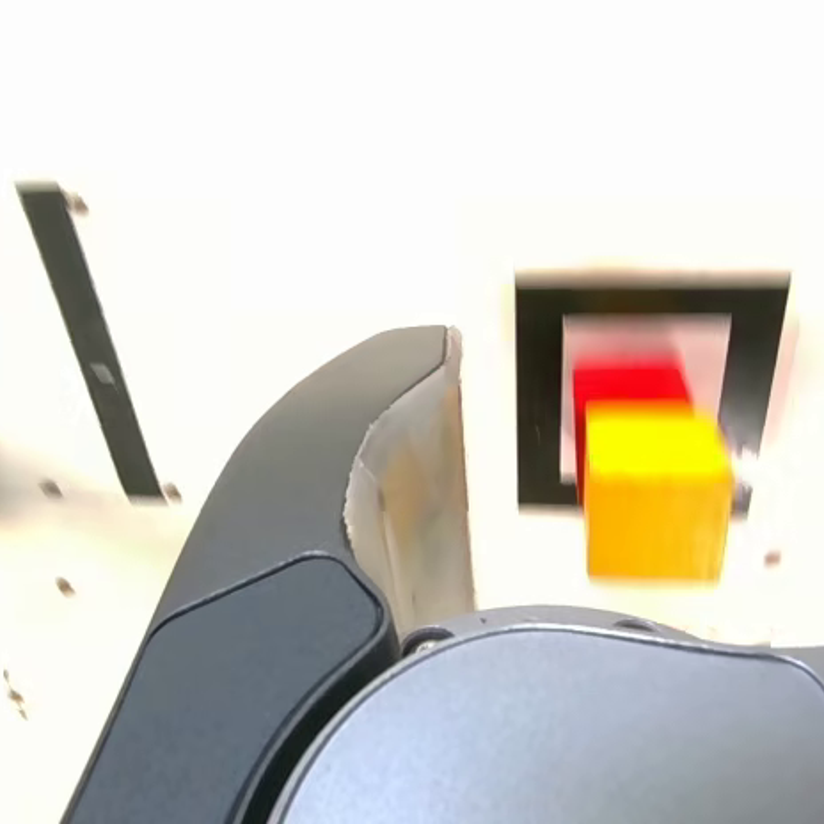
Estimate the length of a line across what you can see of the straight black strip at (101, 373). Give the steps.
Actual span ≈ 14.6 cm
Edge pixels: (37, 182), (142, 496)
Span in the image = sqrt((142 - 37)^2 + (496 - 182)^2) = 331 px
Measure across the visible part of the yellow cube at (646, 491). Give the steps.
Actual span ≈ 4.1 cm
Edge pixels: (585, 490), (730, 494)
Span in the image = sqrt((730 - 585)^2 + (494 - 490)^2) = 145 px
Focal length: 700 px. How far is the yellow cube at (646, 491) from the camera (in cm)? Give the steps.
Depth = focal length * actual span / span in the image = 700 * 4.1 / 145 = 19.8 cm
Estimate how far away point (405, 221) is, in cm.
25.3
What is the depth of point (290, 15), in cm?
22.5
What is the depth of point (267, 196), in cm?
25.5
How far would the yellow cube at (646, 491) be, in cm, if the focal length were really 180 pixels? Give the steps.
Depth = focal length * actual span / span in the image = 180 * 4.1 / 145 = 5.1 cm
